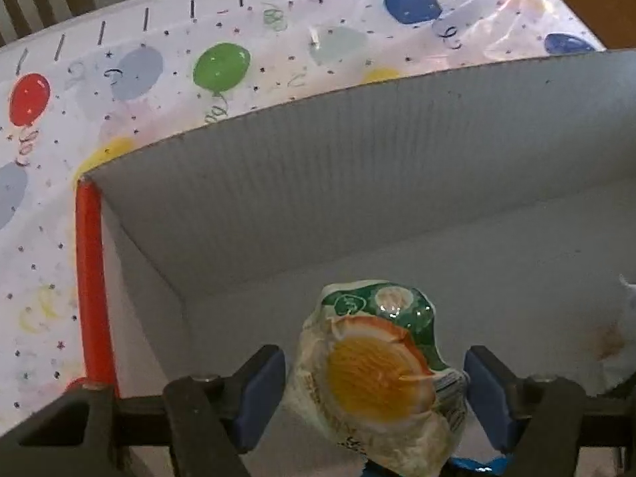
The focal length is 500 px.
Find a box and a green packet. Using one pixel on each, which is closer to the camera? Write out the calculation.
Box: pixel (508, 190), depth ≈ 23.4 cm
Green packet: pixel (371, 380), depth ≈ 13.2 cm
Compare the depths: 13.2 < 23.4
Closer to the camera: green packet
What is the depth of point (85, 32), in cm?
31.4
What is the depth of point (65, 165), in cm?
26.0
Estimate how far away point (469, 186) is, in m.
0.221
